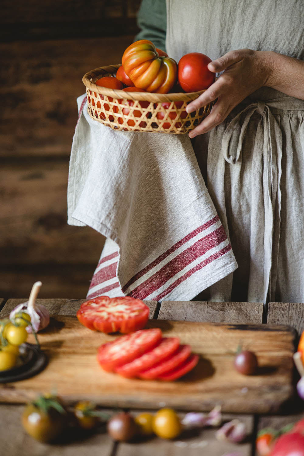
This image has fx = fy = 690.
Order the sliced tomato round located at (113, 314) and the red striped linen towel located at (146, 212) by distance to the camera: which is closest? Answer: The sliced tomato round.
Order the surface at (208, 343) and the apron waist tie by distance to the camera: which is closest? Answer: The surface at (208, 343).
Order the surface at (84, 374) and the surface at (166, 125) by distance to the camera: which is closest? Answer: The surface at (84, 374).
